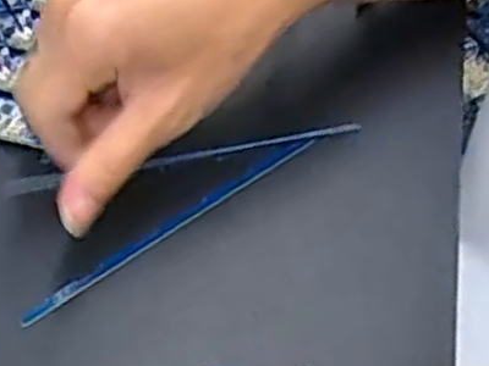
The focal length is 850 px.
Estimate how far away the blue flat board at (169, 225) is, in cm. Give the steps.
Edge pixels: (20, 322), (302, 142)
True span: about 14.0 cm
Span in the image = sqrt((302 - 20)^2 + (322 - 142)^2) = 335 px
Distance from the camera = focal length * true span / span in the image = 850 * 14.0 / 335 = 35.5 cm
